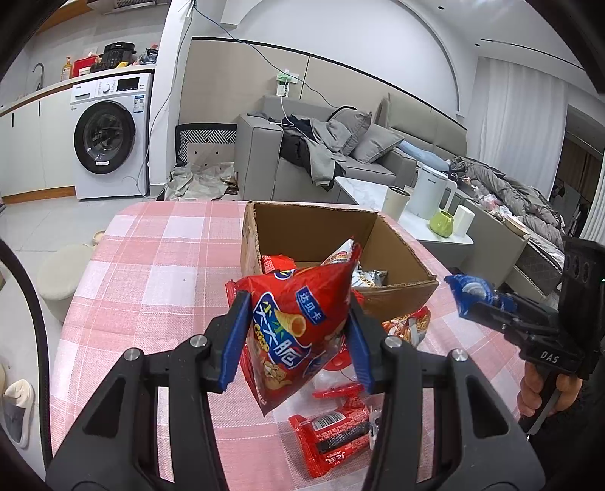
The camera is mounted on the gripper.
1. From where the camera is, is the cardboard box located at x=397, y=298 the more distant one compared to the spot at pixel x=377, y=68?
No
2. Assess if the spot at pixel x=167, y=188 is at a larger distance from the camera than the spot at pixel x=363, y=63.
No
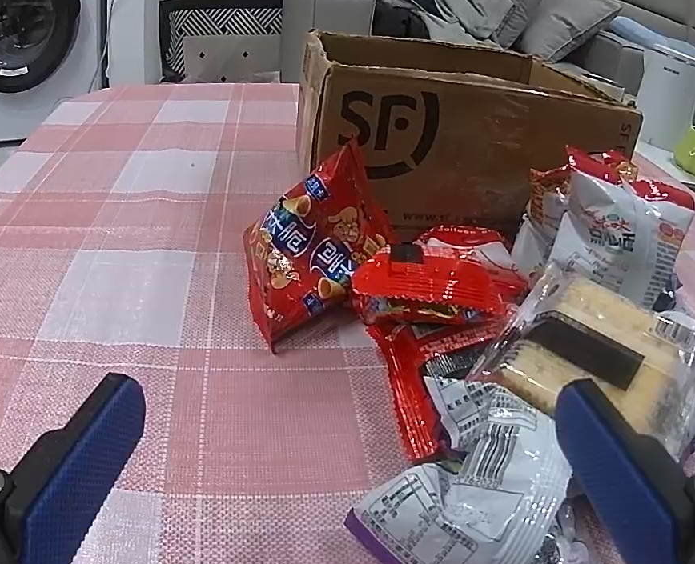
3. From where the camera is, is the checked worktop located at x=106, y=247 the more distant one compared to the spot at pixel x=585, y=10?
No
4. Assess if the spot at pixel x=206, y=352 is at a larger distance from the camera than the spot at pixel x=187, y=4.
No
